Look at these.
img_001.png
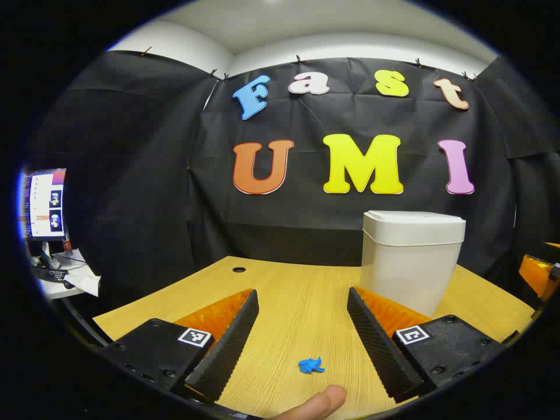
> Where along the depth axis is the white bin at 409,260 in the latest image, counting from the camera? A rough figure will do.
24 centimetres.
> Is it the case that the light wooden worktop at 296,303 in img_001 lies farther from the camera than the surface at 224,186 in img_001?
No.
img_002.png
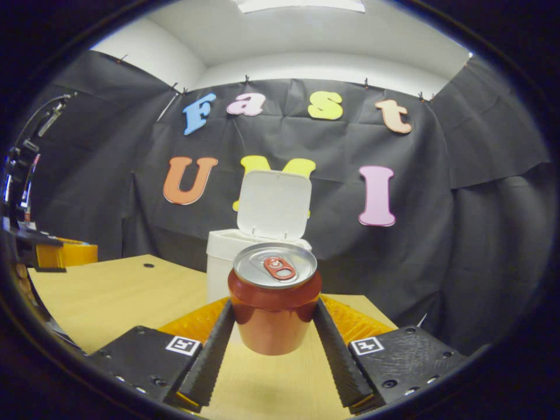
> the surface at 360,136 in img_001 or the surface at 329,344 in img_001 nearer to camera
The surface at 329,344 in img_001.
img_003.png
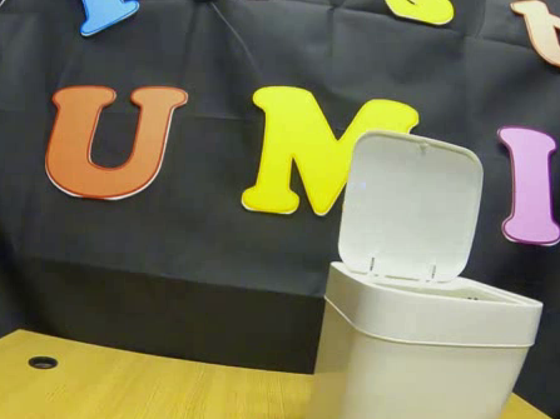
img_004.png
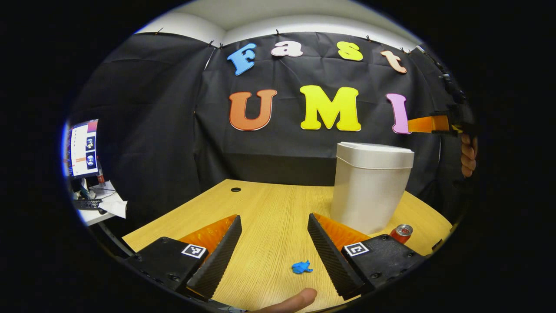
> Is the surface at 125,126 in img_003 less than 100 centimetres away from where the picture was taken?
Yes.
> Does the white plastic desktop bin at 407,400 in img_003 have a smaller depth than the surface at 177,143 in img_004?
Yes.
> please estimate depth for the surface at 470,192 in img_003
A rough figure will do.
48 centimetres.
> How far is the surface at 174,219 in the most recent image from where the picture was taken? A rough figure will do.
31 centimetres.
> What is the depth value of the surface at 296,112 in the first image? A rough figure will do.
79 centimetres.
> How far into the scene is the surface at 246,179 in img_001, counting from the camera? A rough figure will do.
83 centimetres.
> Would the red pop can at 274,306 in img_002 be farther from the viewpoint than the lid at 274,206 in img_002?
No.
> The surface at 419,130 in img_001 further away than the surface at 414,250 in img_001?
Yes.
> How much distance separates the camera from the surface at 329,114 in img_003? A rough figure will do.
80 centimetres.
